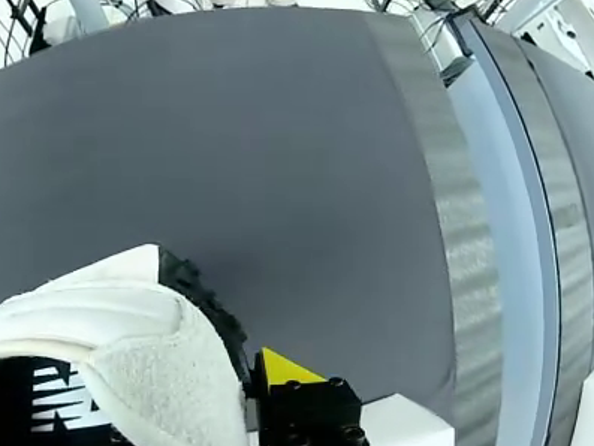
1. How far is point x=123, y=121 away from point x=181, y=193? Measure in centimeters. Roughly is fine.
~15 cm
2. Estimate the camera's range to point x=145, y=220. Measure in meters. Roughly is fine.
Estimated at 0.38 m.
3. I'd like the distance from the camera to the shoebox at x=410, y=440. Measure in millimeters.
It's about 265 mm away.
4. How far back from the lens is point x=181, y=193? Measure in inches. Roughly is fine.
I'd estimate 15 in.
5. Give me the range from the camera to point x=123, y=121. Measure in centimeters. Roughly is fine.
Depth: 39 cm.
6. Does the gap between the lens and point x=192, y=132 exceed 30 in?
no
